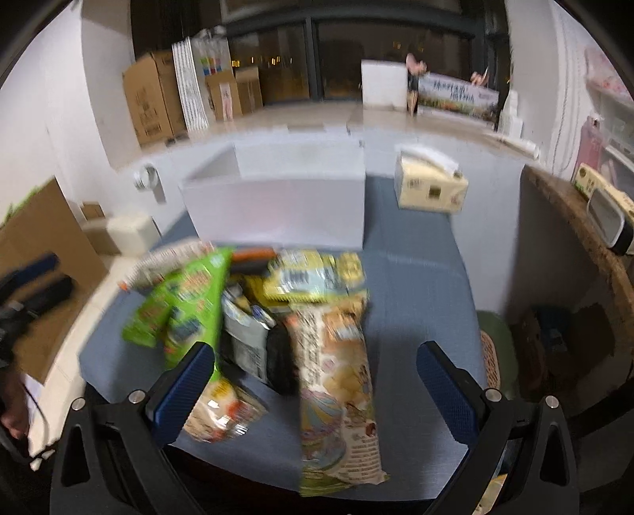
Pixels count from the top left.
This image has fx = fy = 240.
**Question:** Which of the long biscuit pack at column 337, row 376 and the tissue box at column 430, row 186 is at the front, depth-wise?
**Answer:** the long biscuit pack

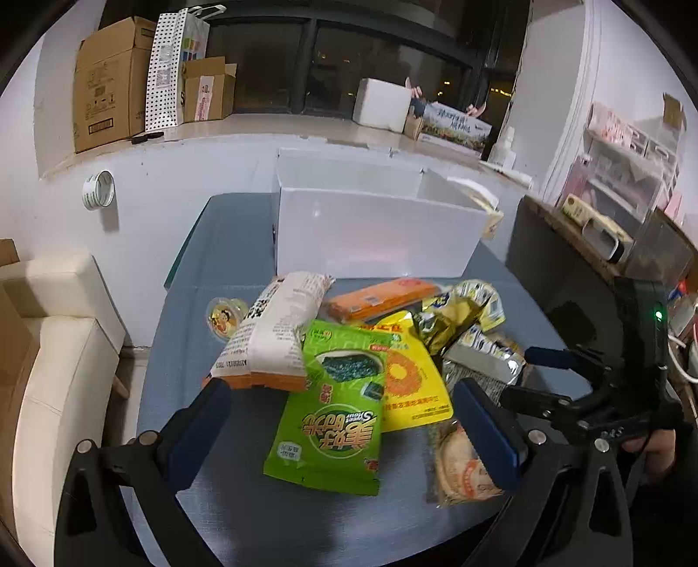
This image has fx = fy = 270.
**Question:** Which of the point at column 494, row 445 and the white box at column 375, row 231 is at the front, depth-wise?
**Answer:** the point at column 494, row 445

